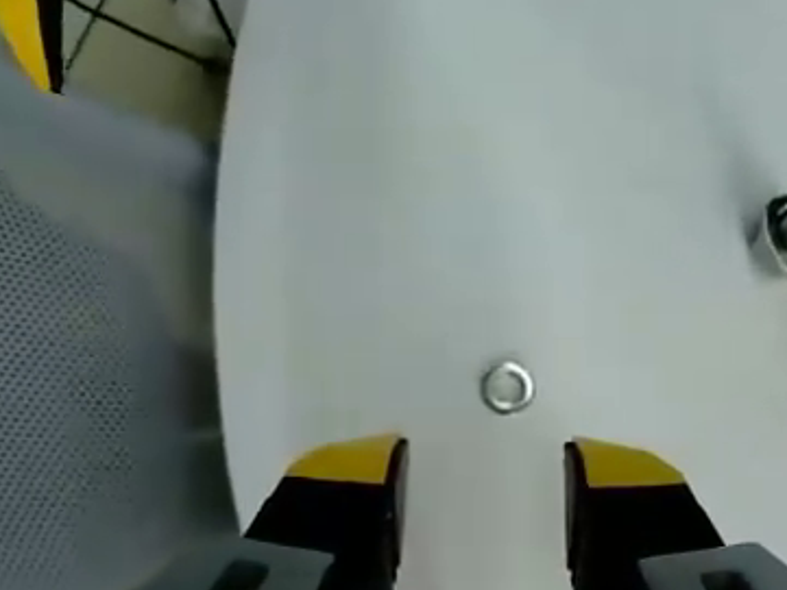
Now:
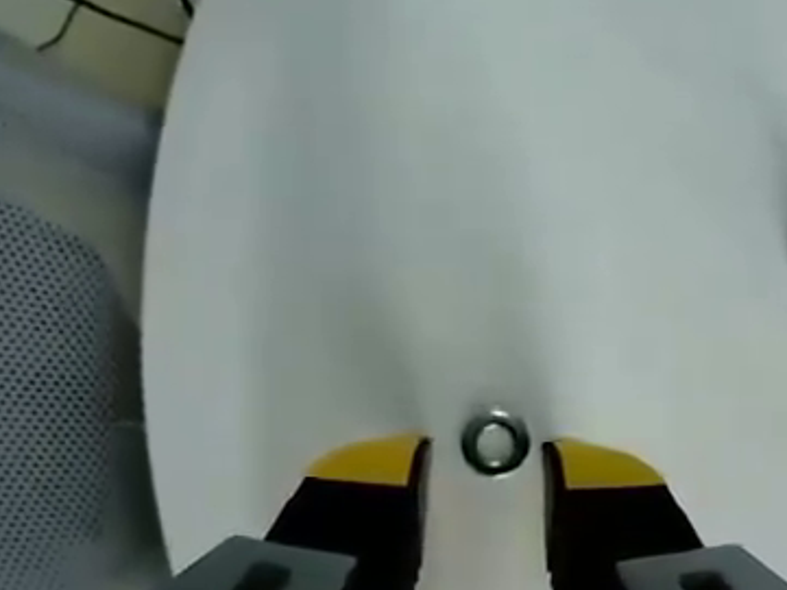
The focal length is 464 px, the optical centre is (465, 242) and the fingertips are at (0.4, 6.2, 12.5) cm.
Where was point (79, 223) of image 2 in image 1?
[142, 242]
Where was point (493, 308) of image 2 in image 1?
[492, 298]
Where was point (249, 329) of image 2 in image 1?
[299, 326]
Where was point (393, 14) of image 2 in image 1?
[407, 56]
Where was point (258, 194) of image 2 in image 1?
[307, 213]
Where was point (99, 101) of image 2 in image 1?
[157, 135]
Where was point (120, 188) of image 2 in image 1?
[179, 211]
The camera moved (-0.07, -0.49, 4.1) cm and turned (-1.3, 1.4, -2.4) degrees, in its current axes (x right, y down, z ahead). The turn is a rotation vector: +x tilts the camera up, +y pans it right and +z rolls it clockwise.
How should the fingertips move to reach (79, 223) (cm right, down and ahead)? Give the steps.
Same point in image 1: (142, 242)
Lens distortion: too large to triangulate
Estimated depth ~ 13.3 cm
Right of the camera ~ -14.9 cm
Down from the camera ~ -0.7 cm
From the fingertips = (right, down, depth) - fingertips = (-14.9, -0.7, 13.3) - (0.4, 6.2, 12.5) = (-15.3, -6.9, 0.8) cm
Between the fingers? no
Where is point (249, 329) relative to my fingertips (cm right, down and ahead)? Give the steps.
Same point in image 1: (299, 326)
Lens distortion: too large to triangulate
Estimated depth ~ 13.3 cm
Right of the camera ~ -6.8 cm
Down from the camera ~ 2.8 cm
From the fingertips = (right, down, depth) - fingertips = (-6.8, 2.8, 13.3) - (0.4, 6.2, 12.5) = (-7.2, -3.4, 0.8) cm
Between the fingers? no
